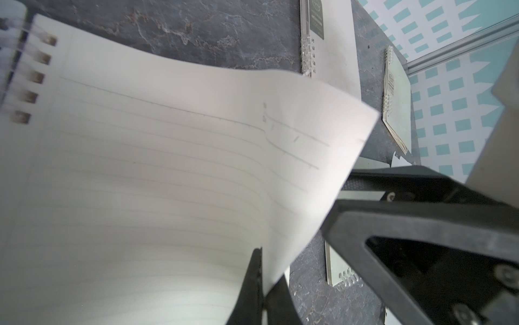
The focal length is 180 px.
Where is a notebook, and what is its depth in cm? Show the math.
Position in the image: (397, 85)
Edge pixels: (396, 56), (396, 142)
Apparent span = 142 - 56 = 86 px
Real span ~ 21.9 cm
Distance = focal length * real span / apparent span = 180 * 21.9 / 86 = 45.8 cm
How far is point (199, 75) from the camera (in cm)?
14.3
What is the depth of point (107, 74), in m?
0.108
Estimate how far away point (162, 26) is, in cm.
13.3
